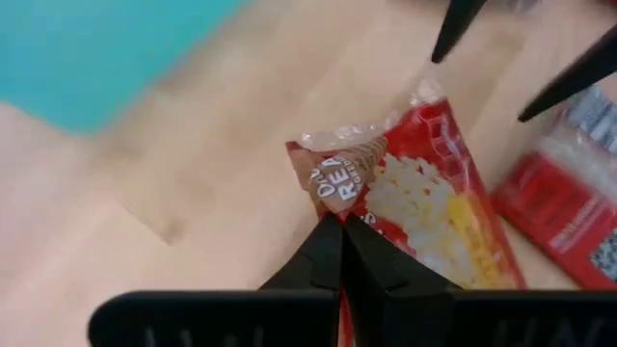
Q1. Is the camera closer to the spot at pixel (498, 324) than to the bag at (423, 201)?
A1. Yes

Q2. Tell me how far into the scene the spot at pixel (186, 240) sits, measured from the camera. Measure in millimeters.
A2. 163 millimeters

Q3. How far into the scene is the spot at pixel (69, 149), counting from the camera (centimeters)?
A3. 17.7 centimeters

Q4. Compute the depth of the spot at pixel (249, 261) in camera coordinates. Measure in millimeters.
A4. 160 millimeters

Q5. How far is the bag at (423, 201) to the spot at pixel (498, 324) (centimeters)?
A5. 9.1 centimeters

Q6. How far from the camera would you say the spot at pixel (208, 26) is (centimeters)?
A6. 21.3 centimeters

